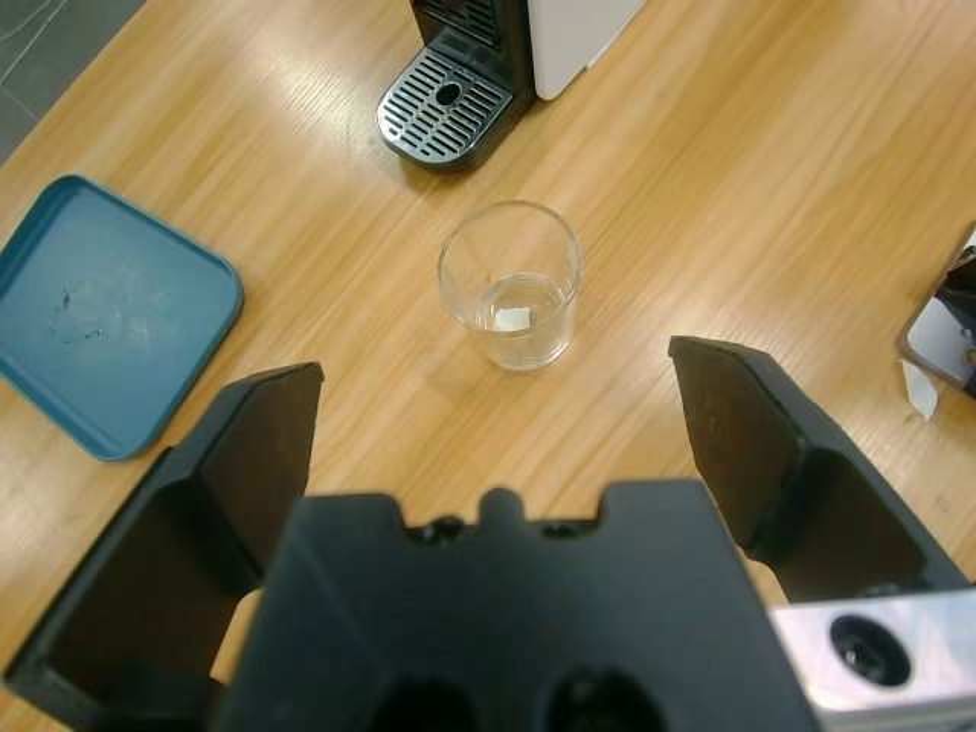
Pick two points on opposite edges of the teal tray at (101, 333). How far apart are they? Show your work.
Actual size ≈ 17.1 cm
Edges: (38, 406), (160, 223)
Size in pixels = √((160 − 38)² + (406 − 223)²) = 220 px
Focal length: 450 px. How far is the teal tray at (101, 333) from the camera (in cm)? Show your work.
Distance = focal length × actual size ÷ size in pixels = 450 × 17.1 ÷ 220 = 35.0 cm
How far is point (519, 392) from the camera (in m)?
0.295
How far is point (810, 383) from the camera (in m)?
0.270
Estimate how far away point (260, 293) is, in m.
0.339
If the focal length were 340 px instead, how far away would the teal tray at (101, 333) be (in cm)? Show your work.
Distance = focal length × actual size ÷ size in pixels = 340 × 17.1 ÷ 220 = 26.4 cm
